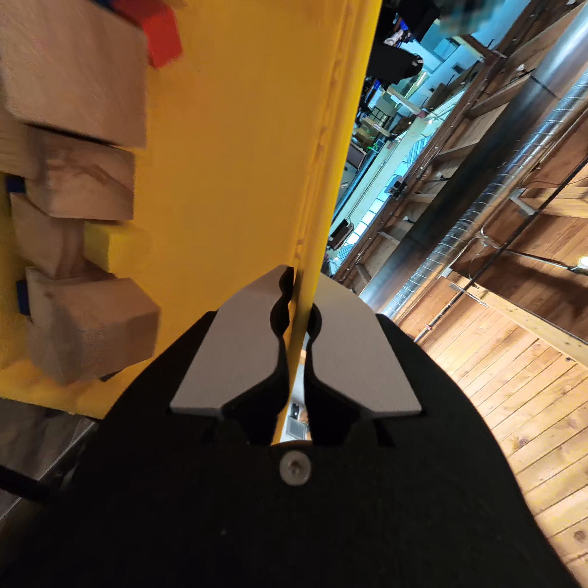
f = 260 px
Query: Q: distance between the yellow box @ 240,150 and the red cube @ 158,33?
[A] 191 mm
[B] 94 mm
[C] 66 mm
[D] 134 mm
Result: [C]
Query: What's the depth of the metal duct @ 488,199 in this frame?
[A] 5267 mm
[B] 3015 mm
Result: [B]
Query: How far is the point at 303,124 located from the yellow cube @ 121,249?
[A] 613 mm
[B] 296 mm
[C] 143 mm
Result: [C]
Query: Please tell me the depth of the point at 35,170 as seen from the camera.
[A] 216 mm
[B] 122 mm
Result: [B]
